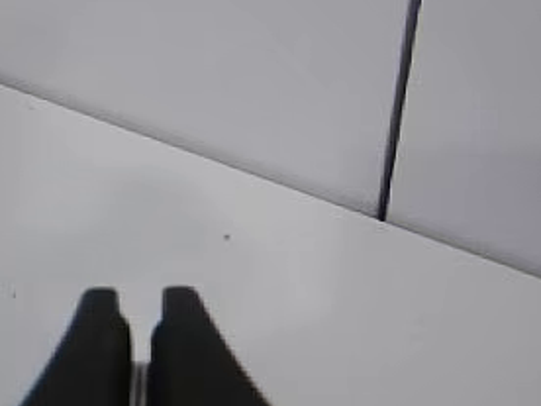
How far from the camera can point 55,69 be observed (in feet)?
1.454

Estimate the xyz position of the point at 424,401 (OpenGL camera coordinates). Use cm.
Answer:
(5.2, -6.8, -34.5)

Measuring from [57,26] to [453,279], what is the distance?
0.201 metres

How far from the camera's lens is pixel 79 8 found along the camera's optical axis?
0.408 meters

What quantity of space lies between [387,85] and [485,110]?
0.117 feet

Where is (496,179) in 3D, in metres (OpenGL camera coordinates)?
(0.082, 0.009, -0.370)

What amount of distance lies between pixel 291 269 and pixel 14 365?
0.371 feet

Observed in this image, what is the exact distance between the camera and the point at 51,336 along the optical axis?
1.185 ft

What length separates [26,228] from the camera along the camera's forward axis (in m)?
0.399

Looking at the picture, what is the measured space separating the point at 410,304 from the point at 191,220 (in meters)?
0.095

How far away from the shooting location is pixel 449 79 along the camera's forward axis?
1.145 feet

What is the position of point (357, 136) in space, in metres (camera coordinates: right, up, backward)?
(0.034, 0.026, -0.387)

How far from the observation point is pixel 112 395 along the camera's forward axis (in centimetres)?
9.0

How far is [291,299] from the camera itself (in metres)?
0.376

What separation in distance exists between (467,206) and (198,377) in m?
0.303

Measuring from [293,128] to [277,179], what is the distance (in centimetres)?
3.2

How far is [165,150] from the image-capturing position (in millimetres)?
433

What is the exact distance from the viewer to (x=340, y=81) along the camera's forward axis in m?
0.371
